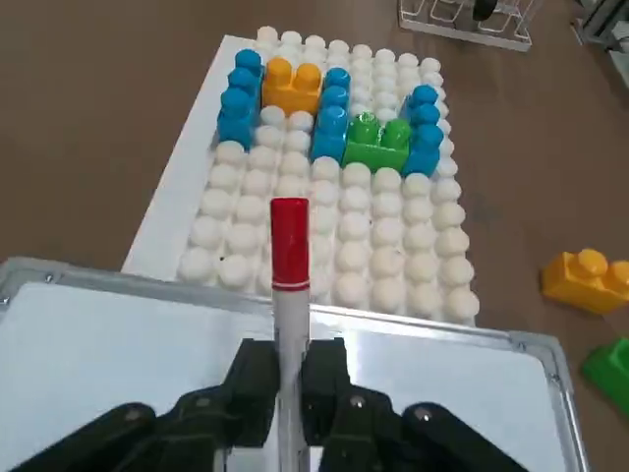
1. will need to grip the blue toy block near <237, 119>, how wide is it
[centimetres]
About 3.9 cm, judging by the image.
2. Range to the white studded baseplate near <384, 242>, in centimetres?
Its depth is about 33.7 cm.
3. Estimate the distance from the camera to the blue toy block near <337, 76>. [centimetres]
39.0 cm from the camera.
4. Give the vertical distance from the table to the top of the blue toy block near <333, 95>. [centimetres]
It reaches 7.4 cm.
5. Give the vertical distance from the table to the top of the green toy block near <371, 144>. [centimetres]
It reaches 7.2 cm.
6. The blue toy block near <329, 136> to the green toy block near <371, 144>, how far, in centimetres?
Roughly 4.1 cm.
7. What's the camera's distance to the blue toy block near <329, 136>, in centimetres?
The blue toy block near <329, 136> sits about 36.7 cm away.
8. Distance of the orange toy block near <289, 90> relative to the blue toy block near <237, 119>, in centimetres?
It's about 7.4 cm.
